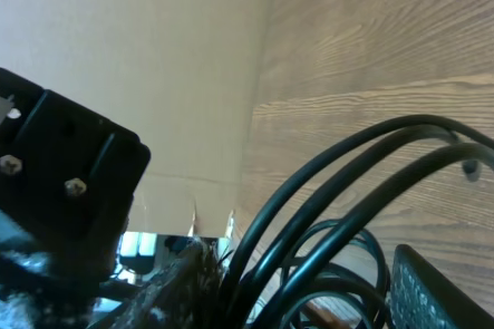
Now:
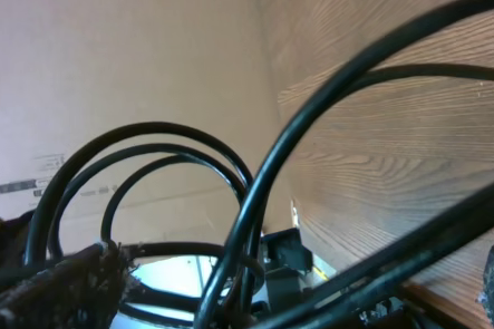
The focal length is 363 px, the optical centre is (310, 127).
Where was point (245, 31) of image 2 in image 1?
[247, 37]
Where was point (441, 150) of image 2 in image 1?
[405, 197]
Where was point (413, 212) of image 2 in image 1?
[358, 248]
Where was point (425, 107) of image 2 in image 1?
[402, 156]
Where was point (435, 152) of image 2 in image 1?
[399, 198]
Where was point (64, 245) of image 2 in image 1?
out of view
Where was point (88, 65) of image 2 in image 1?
[84, 9]
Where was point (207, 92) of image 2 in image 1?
[190, 78]
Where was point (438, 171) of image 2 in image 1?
[396, 215]
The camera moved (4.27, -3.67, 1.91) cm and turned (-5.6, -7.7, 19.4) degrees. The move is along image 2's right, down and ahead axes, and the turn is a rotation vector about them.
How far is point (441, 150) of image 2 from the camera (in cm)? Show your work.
In image 1: (405, 197)
Lens distortion: small
Corrected for the turn = (405, 197) rotated by (5.6, 7.7, -19.4) degrees = (470, 119)
Parallax in y = 119 − 150 = -31 px
Pixels from centre = 119 − 127 = -8 px
Depth = (focal length × move down − pixels from centre × move ahead) ÷ parallax = (363 × (-3.67) − (-8) × 1.91) ÷ (-31) = (-1332.21 − (-15.28)) ÷ (-31) = -1316.93 ÷ (-31) = 42.5 cm
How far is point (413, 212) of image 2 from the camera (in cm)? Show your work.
In image 1: (358, 248)
Lens distortion: small
Corrected for the turn = (358, 248) rotated by (5.6, 7.7, -19.4) degrees = (438, 183)
Parallax in y = 183 − 212 = -29 px
Pixels from centre = 183 − 127 = 56 px
Depth = (focal length × move down − pixels from centre × move ahead) ÷ parallax = (363 × (-3.67) − 56 × 1.91) ÷ (-29) = (-1332.21 − 106.96) ÷ (-29) = -1439.17 ÷ (-29) = 49.6 cm
